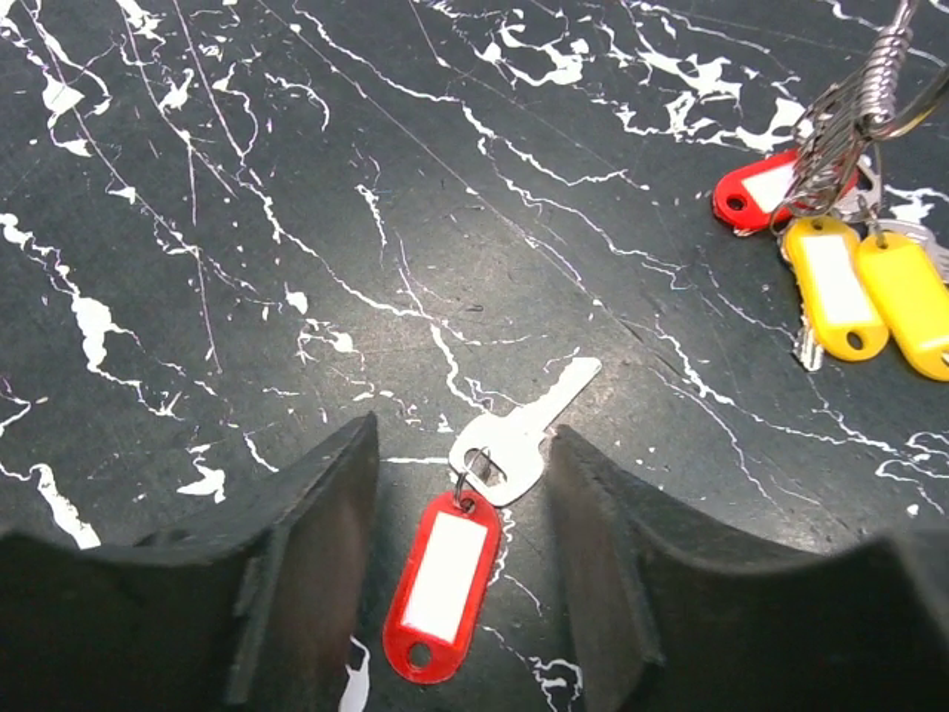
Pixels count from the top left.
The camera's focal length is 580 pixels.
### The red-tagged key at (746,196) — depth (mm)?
188

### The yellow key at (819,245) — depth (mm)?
180

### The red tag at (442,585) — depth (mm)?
151

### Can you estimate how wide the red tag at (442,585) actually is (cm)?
2.2

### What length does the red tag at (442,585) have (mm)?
49

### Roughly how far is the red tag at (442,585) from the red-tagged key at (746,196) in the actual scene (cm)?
15.3

